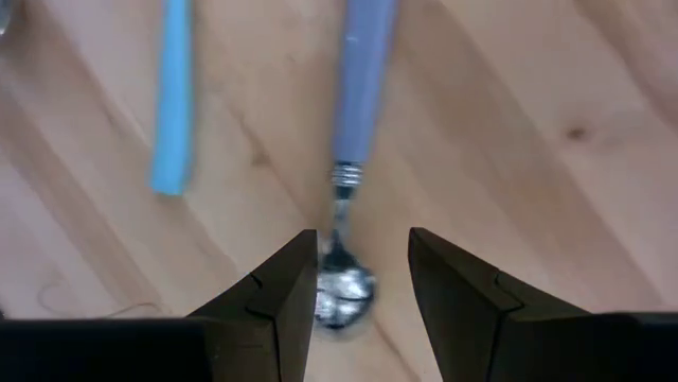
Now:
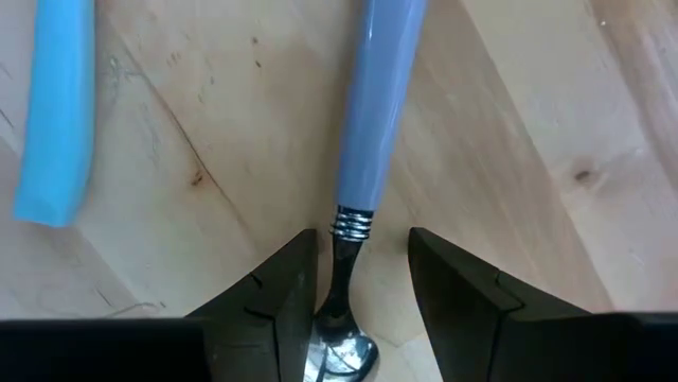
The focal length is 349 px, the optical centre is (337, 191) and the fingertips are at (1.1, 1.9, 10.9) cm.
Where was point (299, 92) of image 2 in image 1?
[321, 90]
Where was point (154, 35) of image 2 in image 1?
[226, 64]
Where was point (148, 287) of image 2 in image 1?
[228, 241]
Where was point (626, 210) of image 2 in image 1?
[630, 163]
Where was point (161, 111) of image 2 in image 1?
[231, 117]
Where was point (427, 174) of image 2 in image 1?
[427, 142]
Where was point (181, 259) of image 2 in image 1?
[248, 220]
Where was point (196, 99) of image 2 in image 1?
[254, 103]
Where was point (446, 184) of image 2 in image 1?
[445, 148]
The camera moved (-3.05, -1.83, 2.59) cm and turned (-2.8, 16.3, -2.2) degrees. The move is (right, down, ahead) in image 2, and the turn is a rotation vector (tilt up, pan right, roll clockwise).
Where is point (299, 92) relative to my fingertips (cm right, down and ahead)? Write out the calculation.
In image 1: (321, 90)
Lens distortion: small
With the camera's turn undone = (321, 90) rotated by (2.8, -16.3, 2.2) degrees = (221, 62)
Disparity in x = 221 − 299 = -78 px
Pixels from centre = 221 − 337 = -116 px
Depth = (focal length × move right − pixels from centre × move ahead) / disparity = (349 × (-3.05) − (-116) × 2.59) / (-78) = (-1064.45 − (-300.44)) / (-78) = -764.01 / (-78) = 9.8 cm
Right of the camera = (x − centre x) × depth / focal length = (299 − 337) × 9.8 / 349 = -1.1 cm
Down from the camera = (y − centre y) × depth / focal length = (92 − 191) × 9.8 / 349 = -2.8 cm
Offset = (right, down, depth) − fingertips = (-1.1, -2.8, 9.8) − (1.1, 1.9, 10.9) = (-2.2, -4.7, -1.1) cm
Between the fingers? no
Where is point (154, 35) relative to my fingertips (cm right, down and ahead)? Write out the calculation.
In image 1: (226, 64)
Lens distortion: small
With the camera's turn undone = (226, 64) rotated by (2.8, -16.3, 2.2) degrees = (105, 17)
Disparity in x = 105 − 154 = -49 px
Pixels from centre = 105 − 337 = -232 px
Depth = (focal length × move right − pixels from centre × move ahead) / disparity = (349 × (-3.05) − (-232) × 2.59) / (-49) = (-1064.45 − (-600.88)) / (-49) = -463.57 / (-49) = 9.5 cm
Right of the camera = (x − centre x) × depth / focal length = (154 − 337) × 9.5 / 349 = -5.0 cm
Down from the camera = (y − centre y) × depth / focal length = (35 − 191) × 9.5 / 349 = -4.2 cm
Offset = (right, down, depth) − fingertips = (-5.0, -4.2, 9.5) − (1.1, 1.9, 10.9) = (-6.1, -6.1, -1.4) cm
Between the fingers? no
